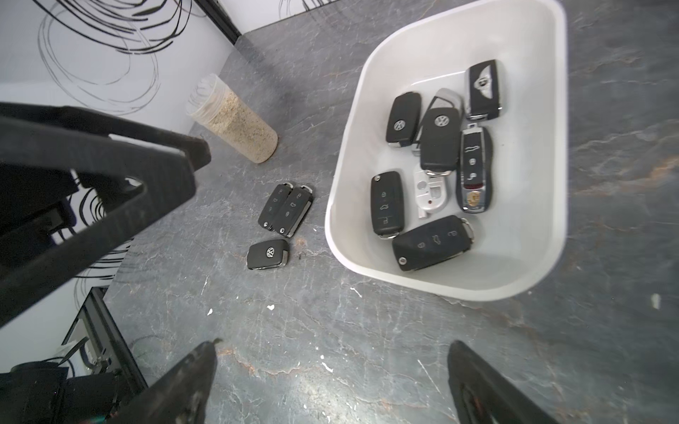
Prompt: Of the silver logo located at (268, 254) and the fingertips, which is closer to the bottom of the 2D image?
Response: the fingertips

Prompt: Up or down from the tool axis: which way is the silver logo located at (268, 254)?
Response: down

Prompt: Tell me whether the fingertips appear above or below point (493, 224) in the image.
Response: below

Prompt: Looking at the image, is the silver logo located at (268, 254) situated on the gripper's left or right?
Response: left

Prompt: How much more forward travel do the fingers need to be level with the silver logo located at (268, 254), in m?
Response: 0.185

